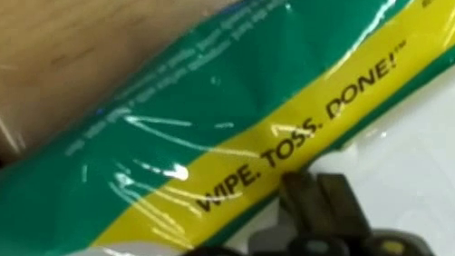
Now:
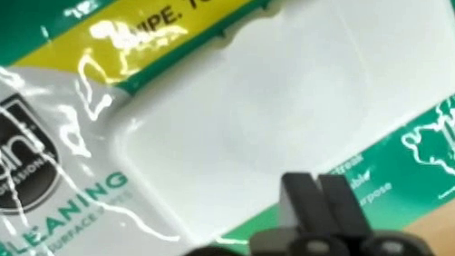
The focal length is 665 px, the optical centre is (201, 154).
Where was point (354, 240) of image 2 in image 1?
on the gripper
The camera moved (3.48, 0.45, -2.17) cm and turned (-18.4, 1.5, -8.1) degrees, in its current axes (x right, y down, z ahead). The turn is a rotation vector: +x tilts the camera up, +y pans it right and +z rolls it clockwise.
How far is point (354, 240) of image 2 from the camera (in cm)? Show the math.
Same point in image 1: it moves with the camera, so can't triangulate
Estimated depth ≈ 13.4 cm
